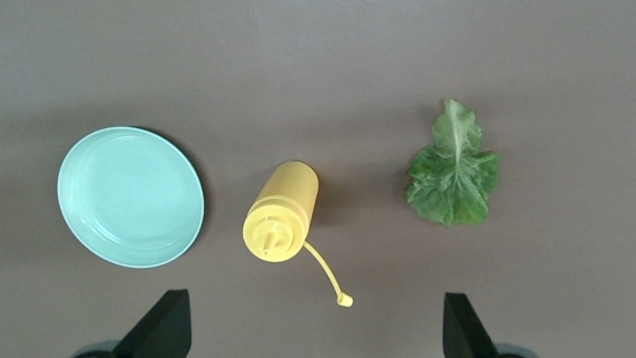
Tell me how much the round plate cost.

I can't tell the plate's price from the photo.

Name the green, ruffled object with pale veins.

A lettuce leaf

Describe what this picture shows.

A light turquoise plate, a yellow squeeze bottle with an attached cap and a green lettuce leaf lie on a plain grey surface, with two dark gripper fingers at the bottom edge.

If the hand keeps moving straight where it points, how far until the fingertips are level with the lettuce leaf at (452, 172)?

about 389 mm

Sideways, where's the lettuce leaf at (452, 172) compared to the fingertips?

right by 146 mm

